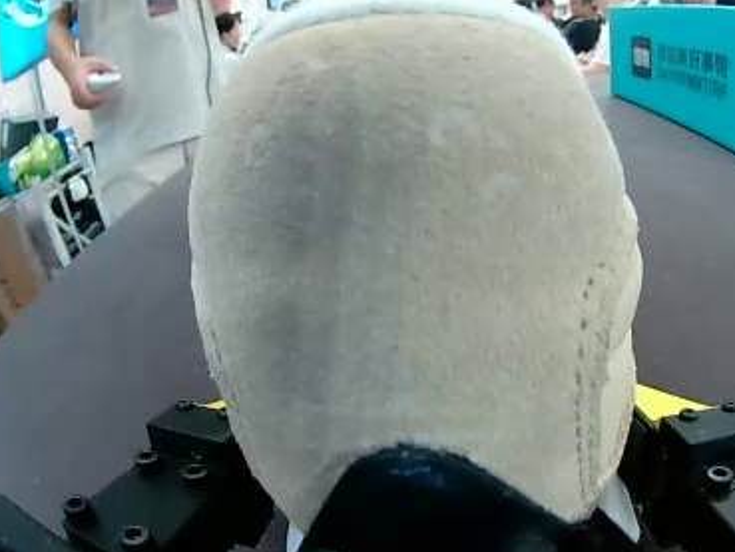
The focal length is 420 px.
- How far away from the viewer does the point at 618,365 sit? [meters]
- 0.056 meters
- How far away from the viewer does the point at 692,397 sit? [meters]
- 0.108 meters
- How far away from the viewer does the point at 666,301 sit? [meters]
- 0.150 meters
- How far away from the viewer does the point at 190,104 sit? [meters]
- 0.826 meters
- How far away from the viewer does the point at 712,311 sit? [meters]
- 0.135 meters
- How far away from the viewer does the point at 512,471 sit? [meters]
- 0.051 meters
